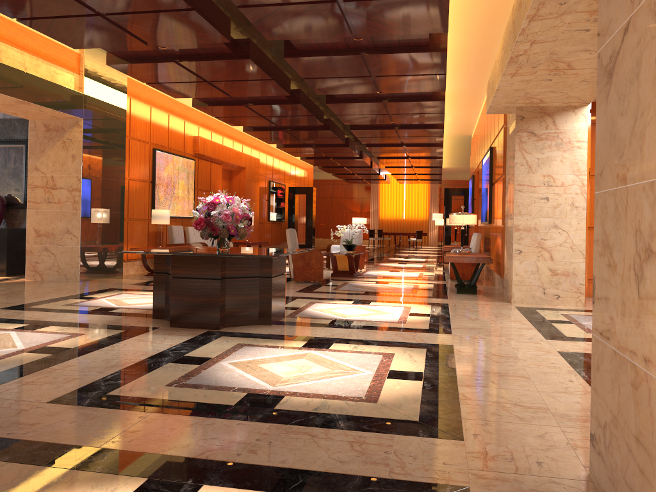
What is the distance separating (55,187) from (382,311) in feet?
20.2

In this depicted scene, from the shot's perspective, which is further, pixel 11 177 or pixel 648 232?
pixel 11 177

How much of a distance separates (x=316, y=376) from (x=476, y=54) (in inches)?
317

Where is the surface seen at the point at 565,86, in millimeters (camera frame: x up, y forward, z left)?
(1618, 6728, -2821)

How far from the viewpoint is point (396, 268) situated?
14235mm

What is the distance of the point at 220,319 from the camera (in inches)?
216

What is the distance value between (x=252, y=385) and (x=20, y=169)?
9.31m

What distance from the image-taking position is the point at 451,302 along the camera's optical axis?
785 centimetres

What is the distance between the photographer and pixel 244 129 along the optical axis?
13838mm

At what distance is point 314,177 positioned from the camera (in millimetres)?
33695

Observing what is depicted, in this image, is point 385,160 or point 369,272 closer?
point 369,272

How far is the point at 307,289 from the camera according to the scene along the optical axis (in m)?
9.05

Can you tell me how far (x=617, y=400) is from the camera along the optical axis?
80.8 inches

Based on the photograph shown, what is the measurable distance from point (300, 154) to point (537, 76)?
1214 centimetres

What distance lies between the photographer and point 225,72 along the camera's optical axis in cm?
847

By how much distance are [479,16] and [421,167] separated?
43.4 feet

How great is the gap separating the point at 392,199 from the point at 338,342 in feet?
91.9

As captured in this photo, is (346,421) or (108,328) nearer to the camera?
(346,421)

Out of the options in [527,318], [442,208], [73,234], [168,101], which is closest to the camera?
[527,318]

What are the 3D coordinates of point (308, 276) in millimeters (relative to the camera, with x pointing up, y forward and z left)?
(-935, 9989, 344)

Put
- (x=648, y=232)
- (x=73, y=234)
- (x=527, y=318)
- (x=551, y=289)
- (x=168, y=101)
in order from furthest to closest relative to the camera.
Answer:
(x=168, y=101)
(x=73, y=234)
(x=551, y=289)
(x=527, y=318)
(x=648, y=232)

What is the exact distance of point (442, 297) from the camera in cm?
841

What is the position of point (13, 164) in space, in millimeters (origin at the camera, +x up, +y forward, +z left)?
(1124, 10941, 6069)
